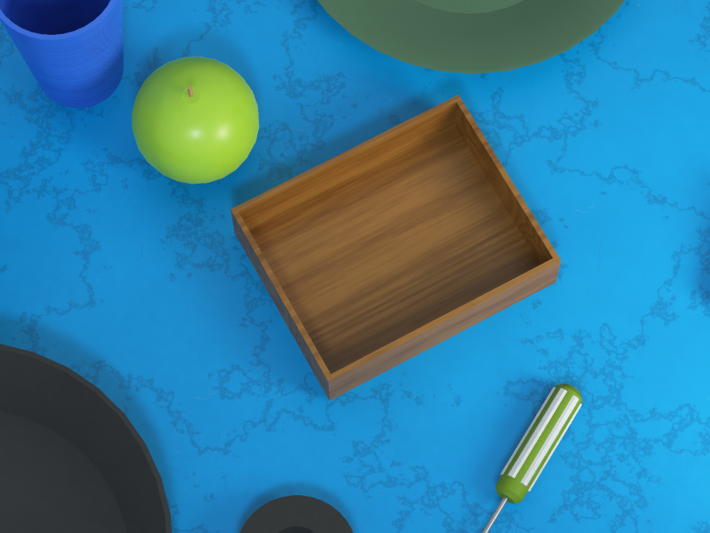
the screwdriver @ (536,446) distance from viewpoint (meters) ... 1.20
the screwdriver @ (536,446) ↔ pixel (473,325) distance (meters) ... 0.09
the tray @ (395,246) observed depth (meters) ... 1.26
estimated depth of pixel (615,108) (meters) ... 1.29
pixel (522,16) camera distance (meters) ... 1.30
